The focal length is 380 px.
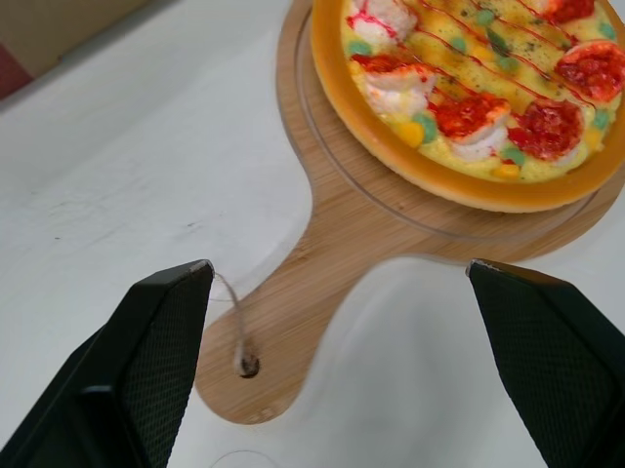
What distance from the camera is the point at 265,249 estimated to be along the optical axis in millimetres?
173

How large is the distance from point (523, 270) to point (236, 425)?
12.1cm

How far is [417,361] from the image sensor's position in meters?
0.168

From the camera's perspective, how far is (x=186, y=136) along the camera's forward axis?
182mm

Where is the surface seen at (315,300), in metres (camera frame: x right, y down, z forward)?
(0.000, 0.027, 0.161)

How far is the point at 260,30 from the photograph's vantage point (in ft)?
0.655

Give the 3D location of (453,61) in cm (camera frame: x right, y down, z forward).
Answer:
(6.2, -7.9, 17.2)

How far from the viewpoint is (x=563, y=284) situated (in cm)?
7.6

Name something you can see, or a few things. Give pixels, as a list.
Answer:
- thin cord (240, 329)

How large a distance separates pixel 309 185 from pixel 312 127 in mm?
28

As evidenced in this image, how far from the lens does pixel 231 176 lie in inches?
7.07

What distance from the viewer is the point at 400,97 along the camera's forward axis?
16.1 cm

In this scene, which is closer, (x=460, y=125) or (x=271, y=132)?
(x=460, y=125)

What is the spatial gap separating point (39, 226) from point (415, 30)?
18.8 centimetres

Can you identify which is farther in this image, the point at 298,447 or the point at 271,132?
the point at 271,132

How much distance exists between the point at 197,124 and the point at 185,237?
5.6cm

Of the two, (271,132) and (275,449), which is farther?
(271,132)

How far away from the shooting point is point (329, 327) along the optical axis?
161 mm
